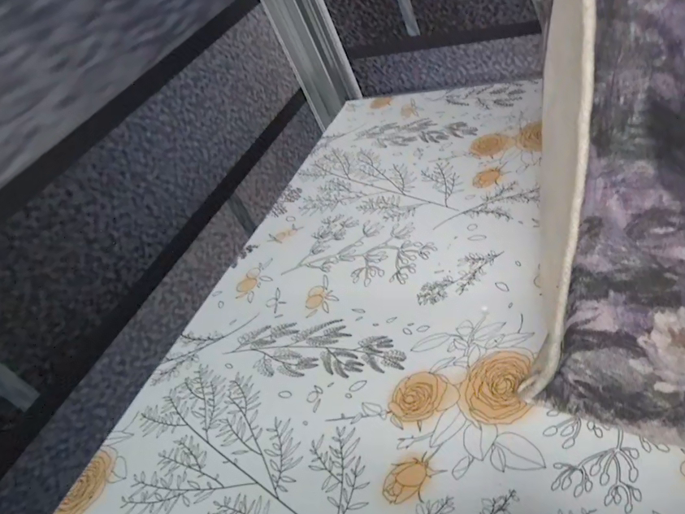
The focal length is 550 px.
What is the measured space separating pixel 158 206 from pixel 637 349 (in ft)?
1.099

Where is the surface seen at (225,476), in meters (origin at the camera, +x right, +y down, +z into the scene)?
(-0.050, 0.096, 0.284)

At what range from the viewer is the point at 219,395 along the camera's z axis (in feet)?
1.062

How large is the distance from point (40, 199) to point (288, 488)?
8.53 inches

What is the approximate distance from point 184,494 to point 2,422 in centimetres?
12.4

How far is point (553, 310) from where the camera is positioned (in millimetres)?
199

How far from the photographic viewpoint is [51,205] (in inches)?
14.94

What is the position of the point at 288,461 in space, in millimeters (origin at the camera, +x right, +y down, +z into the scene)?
(-22, 89, 273)

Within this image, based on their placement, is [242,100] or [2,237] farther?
[242,100]

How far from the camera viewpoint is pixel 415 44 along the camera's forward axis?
1.679ft

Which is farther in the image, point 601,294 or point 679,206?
point 601,294

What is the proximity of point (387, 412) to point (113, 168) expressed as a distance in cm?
24.2

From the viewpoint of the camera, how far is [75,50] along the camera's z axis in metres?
0.394

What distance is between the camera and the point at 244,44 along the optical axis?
1.643 feet

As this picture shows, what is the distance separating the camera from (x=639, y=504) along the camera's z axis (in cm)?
18.0

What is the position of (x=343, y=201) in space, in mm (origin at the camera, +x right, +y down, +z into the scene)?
(5, -37, 412)

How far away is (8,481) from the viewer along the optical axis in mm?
360

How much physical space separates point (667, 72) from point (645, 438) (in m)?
0.130

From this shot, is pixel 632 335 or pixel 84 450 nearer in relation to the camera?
pixel 632 335

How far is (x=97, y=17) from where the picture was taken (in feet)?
1.328

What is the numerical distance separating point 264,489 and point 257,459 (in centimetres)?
1.6

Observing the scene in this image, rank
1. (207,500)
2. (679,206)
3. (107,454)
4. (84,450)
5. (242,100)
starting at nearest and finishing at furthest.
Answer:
(679,206), (207,500), (107,454), (84,450), (242,100)

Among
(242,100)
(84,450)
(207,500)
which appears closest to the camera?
(207,500)
